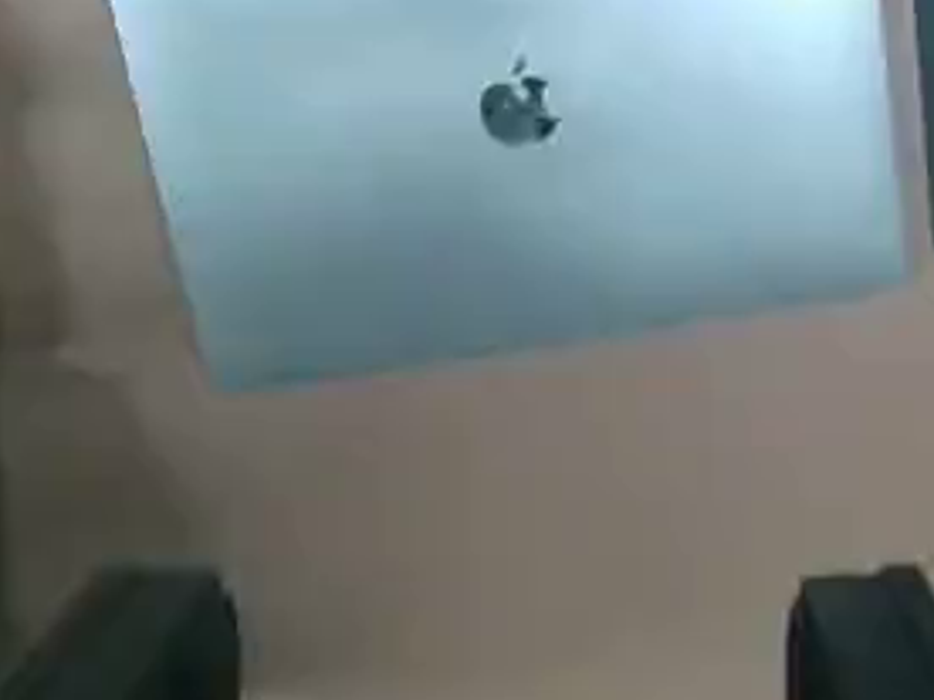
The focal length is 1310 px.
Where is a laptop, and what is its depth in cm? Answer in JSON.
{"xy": [516, 89], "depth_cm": 53.8}
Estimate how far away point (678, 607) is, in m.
0.605
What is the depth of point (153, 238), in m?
0.557
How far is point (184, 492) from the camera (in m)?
0.588
